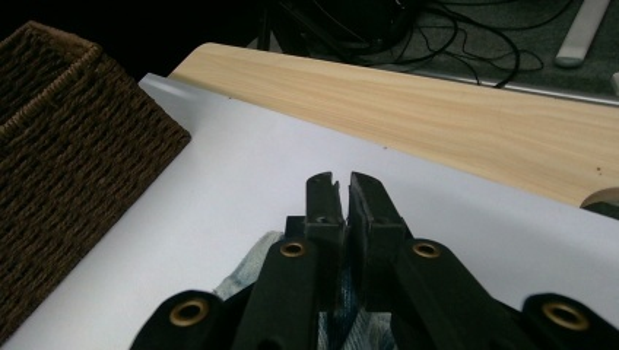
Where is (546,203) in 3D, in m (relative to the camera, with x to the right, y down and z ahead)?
(0.138, 0.017, 0.183)

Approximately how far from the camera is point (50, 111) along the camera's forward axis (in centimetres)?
24.4

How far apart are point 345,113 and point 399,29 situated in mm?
1174

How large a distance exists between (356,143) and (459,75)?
108.0 cm

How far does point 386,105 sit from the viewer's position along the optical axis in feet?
0.98

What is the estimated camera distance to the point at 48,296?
29.4cm

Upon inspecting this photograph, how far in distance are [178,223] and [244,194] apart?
6.7 centimetres

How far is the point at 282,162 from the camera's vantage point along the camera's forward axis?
0.28 metres

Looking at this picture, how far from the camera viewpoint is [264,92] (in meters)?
0.38

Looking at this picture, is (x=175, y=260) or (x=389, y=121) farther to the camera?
(x=389, y=121)

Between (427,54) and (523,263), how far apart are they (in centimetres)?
126.4

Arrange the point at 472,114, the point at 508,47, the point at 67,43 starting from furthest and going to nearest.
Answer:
the point at 508,47 > the point at 67,43 > the point at 472,114

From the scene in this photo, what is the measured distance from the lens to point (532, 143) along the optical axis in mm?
227

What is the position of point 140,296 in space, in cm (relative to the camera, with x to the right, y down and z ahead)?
(-13.6, 9.9, 25.5)

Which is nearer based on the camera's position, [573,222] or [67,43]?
[573,222]

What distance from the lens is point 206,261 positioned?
9.84 inches

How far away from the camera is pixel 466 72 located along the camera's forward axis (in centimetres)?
114.6
